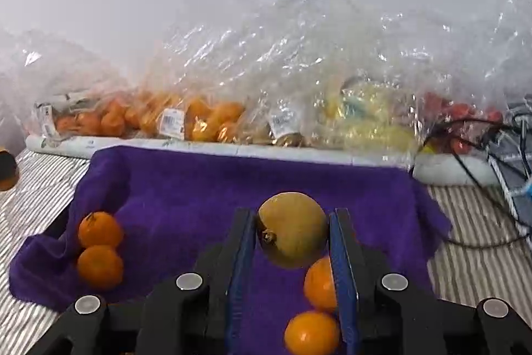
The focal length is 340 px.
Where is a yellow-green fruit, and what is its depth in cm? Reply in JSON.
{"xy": [294, 229], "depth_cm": 11.2}
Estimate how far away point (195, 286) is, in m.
0.075
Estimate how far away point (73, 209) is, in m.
0.286
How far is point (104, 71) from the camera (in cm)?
45.5
